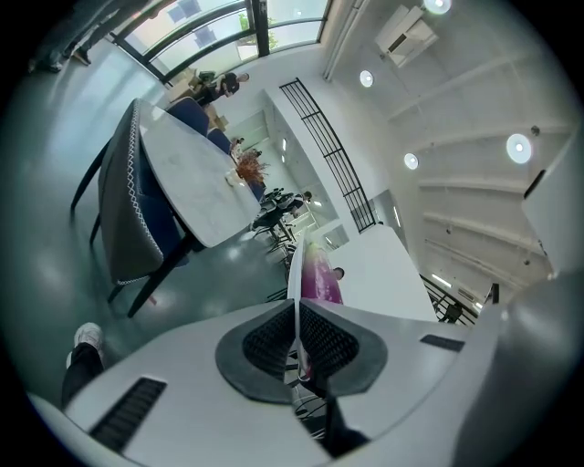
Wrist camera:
<question>The surface at (213, 283) closer than 9 feet to the lens? True or false?</question>
<answer>true</answer>
<question>Please give distance of the surface at (348, 325) from the surface at (333, 220). (in feet) Just the number.</question>
<answer>18</answer>
<question>Which is closer to where the photo was taken from, the surface at (224, 207) or the surface at (408, 285)?</question>
<answer>surface at (224, 207)</answer>
<question>What distance separates the surface at (358, 285) from the camera (feet)? Just the number.</question>
<answer>10</answer>
<question>Estimate how far the surface at (213, 283) lies from the surface at (224, 207) in the physical scene. (in feet) Just the number.</question>
<answer>4</answer>
<question>Guess how far the surface at (224, 219) is from the lens. (in feet) Just the number.</question>
<answer>2</answer>
<question>Tell me if the surface at (348, 325) is nearer to the camera than 0.4 feet. True or false?</question>
<answer>true</answer>
